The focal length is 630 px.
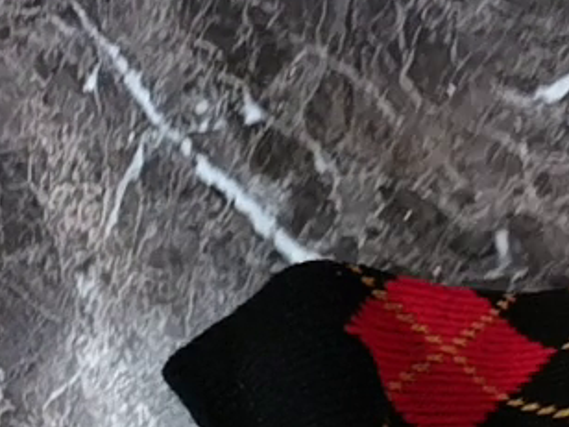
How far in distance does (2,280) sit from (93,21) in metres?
0.111

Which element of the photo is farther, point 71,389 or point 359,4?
point 359,4

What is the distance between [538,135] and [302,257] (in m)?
0.084

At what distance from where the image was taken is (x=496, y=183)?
185mm

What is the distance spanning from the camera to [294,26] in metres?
0.223

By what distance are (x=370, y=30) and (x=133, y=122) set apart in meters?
0.091

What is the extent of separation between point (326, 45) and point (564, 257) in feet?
0.356

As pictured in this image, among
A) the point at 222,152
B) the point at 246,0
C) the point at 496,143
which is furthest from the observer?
the point at 246,0

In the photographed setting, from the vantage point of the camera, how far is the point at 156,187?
8.45 inches

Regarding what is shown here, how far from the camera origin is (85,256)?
0.213 metres

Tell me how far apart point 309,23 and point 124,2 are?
3.26 inches

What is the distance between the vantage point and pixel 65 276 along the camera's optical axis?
21.3 centimetres

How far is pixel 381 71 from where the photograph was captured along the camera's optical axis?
20.8 centimetres

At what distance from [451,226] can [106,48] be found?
0.152 m

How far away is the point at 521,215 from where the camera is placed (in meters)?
0.180

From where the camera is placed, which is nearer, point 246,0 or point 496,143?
point 496,143

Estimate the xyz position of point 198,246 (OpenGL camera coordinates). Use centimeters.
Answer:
(-2.8, -1.1, -20.3)

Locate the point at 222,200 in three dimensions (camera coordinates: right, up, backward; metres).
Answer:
(-0.020, 0.004, -0.207)

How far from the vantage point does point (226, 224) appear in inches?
8.00

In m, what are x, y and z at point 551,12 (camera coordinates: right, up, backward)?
(0.092, 0.071, -0.200)

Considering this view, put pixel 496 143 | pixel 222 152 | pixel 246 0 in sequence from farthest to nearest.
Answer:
pixel 246 0, pixel 222 152, pixel 496 143

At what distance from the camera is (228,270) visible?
0.198 m

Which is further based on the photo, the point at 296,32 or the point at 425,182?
the point at 296,32
